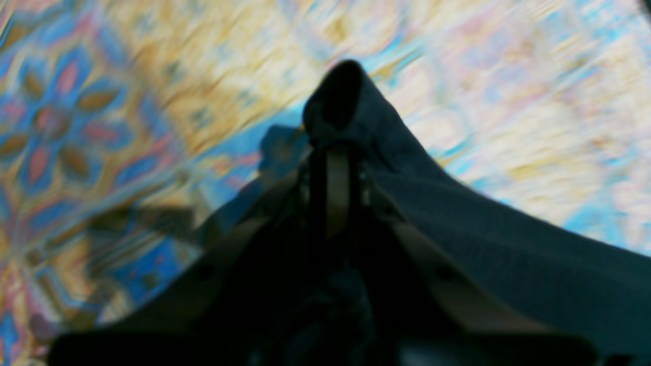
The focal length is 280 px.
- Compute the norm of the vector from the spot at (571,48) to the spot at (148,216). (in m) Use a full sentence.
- From the spot at (571,48) to the spot at (148,216) it is 0.346 meters.
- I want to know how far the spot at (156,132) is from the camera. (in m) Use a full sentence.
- The camera is separated from the spot at (156,132) by 0.143 meters.
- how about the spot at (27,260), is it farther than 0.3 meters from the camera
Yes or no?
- No.
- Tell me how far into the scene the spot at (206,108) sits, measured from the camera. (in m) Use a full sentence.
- The spot at (206,108) appears at a camera distance of 0.151 meters.
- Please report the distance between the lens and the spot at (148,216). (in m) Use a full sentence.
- From the viewpoint of this photo, the spot at (148,216) is 0.140 meters away.
